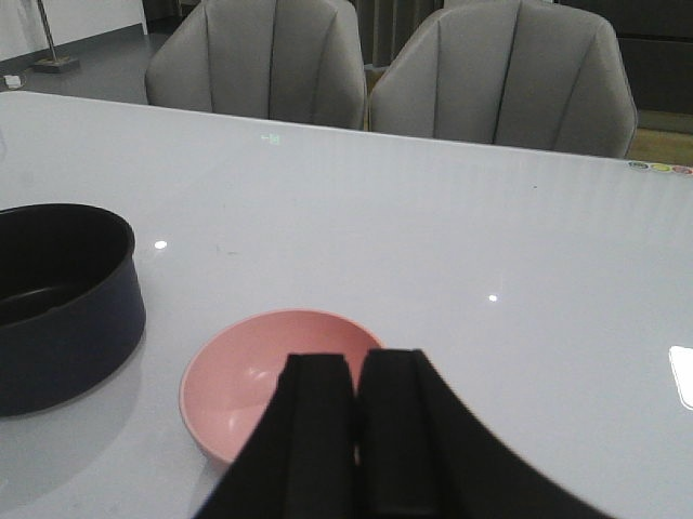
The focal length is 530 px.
The pink bowl located at [250, 372] lies at roughly 38.2cm from the camera.
The camera sees point [416, 360] at a depth of 11.0cm.
The distance from the camera to point [2, 387] is 35.8cm.
The camera is separated from point [135, 457] by 35.2cm.
Judging by eye, point [615, 102] is 86.7cm from the camera.
